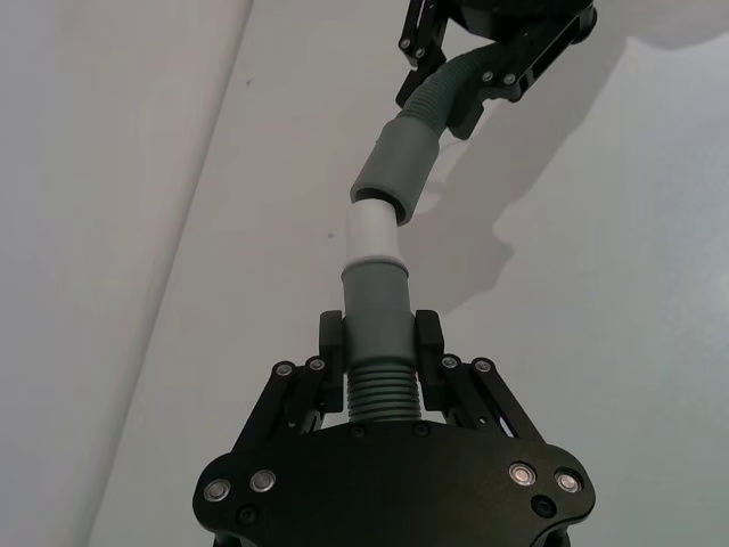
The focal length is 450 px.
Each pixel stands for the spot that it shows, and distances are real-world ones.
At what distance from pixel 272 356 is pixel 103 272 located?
6.98 inches

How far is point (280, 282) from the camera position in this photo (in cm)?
34.9

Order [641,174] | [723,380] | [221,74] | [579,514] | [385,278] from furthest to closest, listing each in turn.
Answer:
1. [221,74]
2. [641,174]
3. [723,380]
4. [385,278]
5. [579,514]

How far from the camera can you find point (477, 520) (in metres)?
0.086

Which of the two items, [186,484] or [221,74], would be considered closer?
[186,484]

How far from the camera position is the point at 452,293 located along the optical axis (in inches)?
11.75

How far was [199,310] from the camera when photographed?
14.00 inches

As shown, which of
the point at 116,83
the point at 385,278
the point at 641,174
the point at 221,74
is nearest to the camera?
the point at 385,278

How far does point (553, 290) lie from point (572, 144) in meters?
0.116

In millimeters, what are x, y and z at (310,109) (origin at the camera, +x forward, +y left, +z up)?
(459, 54, 169)

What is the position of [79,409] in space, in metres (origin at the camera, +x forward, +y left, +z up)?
(0.325, 0.208, -0.098)

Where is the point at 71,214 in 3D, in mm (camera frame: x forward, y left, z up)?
(355, 233, 48)

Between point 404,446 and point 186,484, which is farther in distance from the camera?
point 186,484

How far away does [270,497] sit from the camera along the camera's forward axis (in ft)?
0.300

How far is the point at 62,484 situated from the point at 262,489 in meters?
0.292

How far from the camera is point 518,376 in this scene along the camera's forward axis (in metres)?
0.256

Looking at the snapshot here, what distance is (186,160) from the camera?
46.8cm

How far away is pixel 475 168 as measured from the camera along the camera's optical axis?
339mm

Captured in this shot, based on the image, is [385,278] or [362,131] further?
[362,131]

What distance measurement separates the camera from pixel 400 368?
0.470 feet

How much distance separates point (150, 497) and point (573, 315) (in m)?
0.282

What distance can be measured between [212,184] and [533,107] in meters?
0.304

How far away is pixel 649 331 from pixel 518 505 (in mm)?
209
